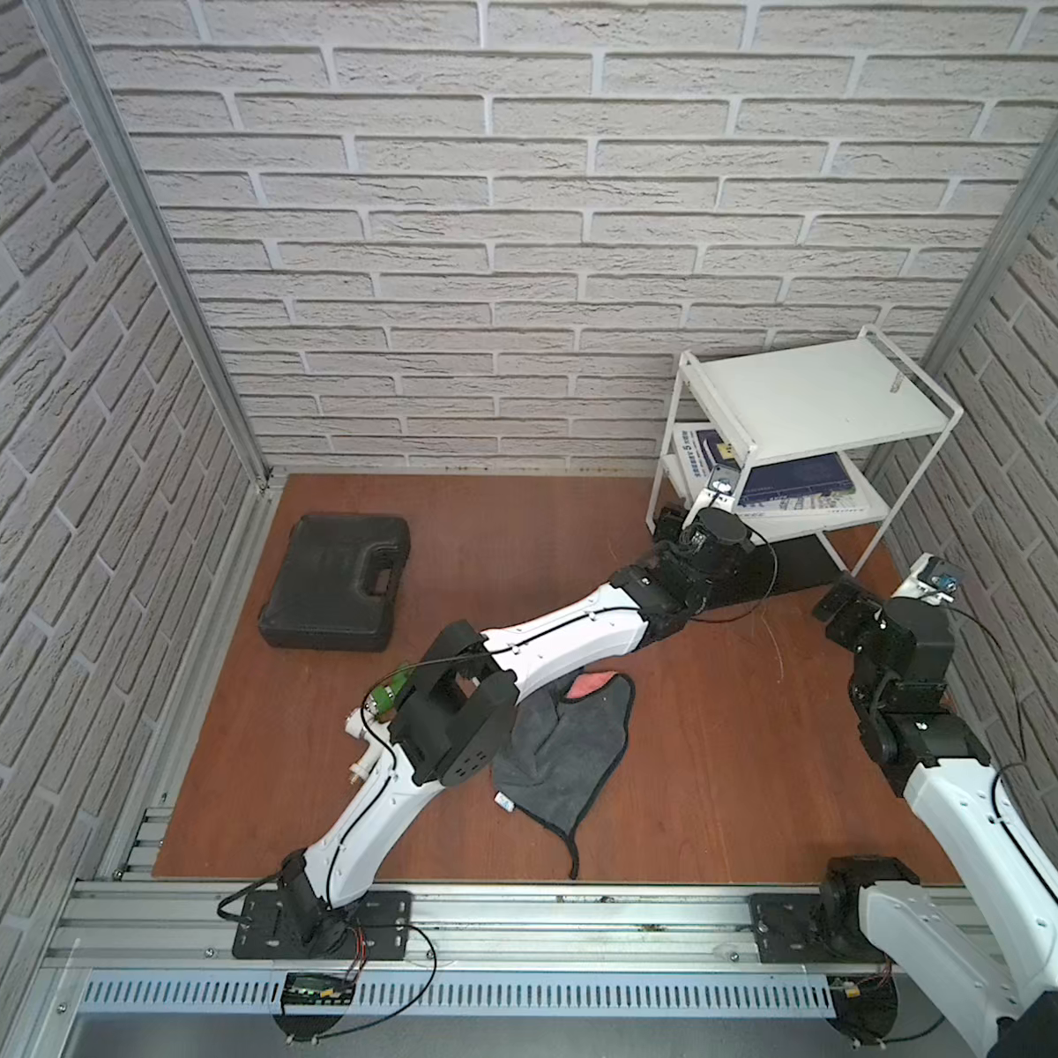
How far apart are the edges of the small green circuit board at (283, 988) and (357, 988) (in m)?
0.09
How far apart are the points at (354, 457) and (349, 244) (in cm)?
42.1
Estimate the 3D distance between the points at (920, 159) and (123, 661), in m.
1.25
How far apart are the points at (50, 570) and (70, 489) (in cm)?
10.0
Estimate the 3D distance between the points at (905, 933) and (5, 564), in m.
0.94
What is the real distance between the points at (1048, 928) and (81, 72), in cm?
122.5
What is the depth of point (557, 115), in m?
0.79
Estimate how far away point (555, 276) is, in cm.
95.9
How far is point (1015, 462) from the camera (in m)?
0.90
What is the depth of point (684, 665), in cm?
98.1
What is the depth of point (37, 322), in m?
0.69
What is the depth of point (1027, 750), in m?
0.87
